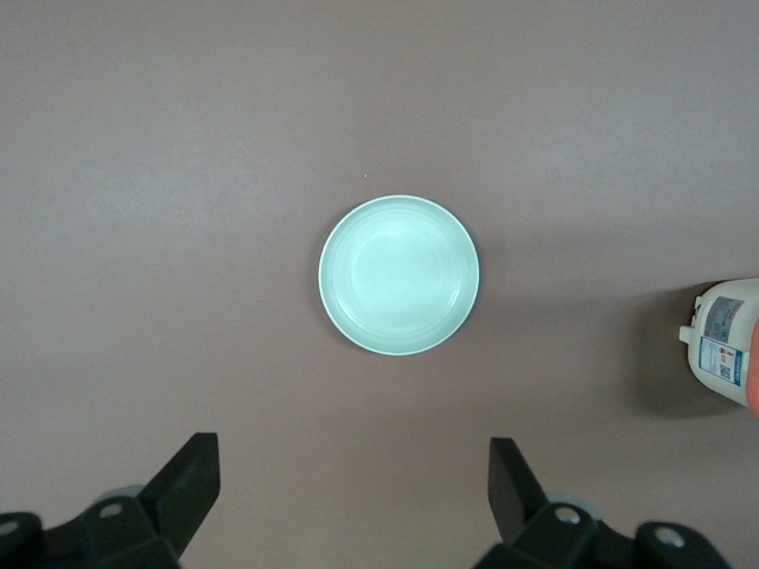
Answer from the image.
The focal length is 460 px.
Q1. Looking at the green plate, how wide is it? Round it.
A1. 18 cm

